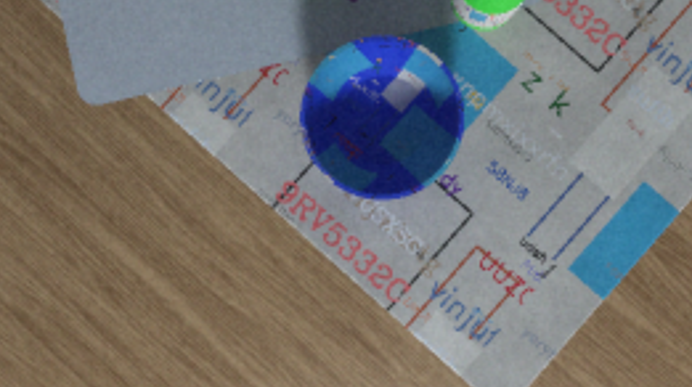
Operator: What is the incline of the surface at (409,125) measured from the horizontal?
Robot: 0 deg
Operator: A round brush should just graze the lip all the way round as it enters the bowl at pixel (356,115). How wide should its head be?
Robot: 11cm
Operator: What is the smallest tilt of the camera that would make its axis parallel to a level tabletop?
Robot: 85 deg
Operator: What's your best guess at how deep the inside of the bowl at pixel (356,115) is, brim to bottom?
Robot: 4cm
